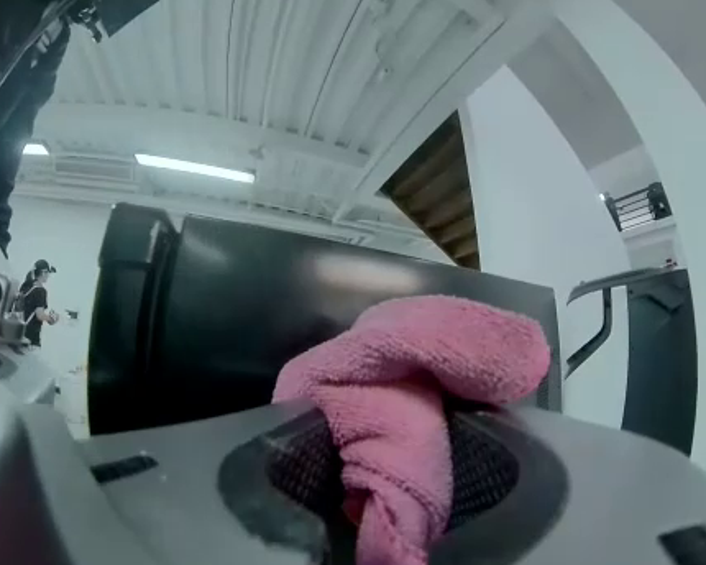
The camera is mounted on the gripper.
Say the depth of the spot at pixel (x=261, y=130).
200 cm
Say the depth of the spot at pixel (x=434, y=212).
266 cm
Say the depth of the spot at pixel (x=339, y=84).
157 cm
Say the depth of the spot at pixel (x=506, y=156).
134 cm
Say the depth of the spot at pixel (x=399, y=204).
272 cm
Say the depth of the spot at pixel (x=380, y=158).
204 cm
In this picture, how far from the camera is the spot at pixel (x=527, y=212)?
131 cm
